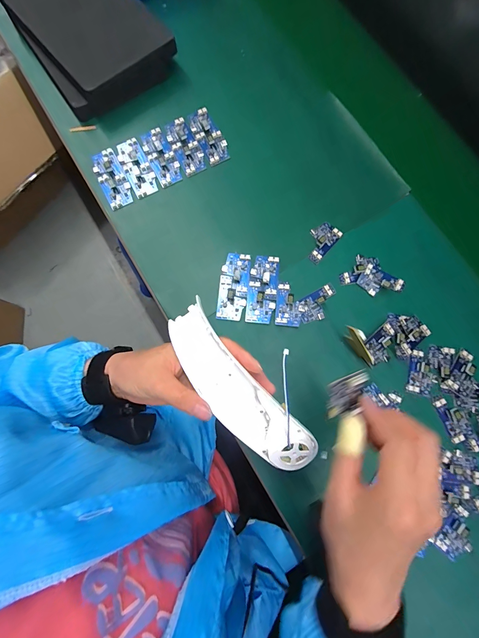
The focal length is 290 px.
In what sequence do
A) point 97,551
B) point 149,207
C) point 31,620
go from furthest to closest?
point 149,207 → point 97,551 → point 31,620

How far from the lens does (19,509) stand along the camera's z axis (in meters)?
0.18

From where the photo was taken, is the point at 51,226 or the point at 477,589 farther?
the point at 51,226

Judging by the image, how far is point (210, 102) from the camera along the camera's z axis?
1.476 feet

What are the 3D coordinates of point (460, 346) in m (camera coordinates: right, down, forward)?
(0.286, 0.036, 0.381)

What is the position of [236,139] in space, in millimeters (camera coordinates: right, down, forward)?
(-5, -270, 442)

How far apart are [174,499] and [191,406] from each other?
82mm

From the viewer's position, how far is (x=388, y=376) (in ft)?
1.21

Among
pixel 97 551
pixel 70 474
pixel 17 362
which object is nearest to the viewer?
pixel 97 551

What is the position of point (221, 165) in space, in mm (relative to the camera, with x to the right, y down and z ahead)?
(-26, -224, 430)

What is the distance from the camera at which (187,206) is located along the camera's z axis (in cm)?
42.2

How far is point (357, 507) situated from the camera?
0.20m

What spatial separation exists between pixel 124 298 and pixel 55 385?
96.9 centimetres

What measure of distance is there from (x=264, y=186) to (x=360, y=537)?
419mm

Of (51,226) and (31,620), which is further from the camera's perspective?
(51,226)

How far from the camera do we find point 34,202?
1242mm

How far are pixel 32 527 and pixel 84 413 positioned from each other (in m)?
0.14

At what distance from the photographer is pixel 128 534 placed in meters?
0.20

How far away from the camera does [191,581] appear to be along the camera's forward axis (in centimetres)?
22.5

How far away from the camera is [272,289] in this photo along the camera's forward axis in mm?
387

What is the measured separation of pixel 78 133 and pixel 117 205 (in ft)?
0.43

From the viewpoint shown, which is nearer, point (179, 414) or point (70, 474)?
point (70, 474)

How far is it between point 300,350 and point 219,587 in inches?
9.87
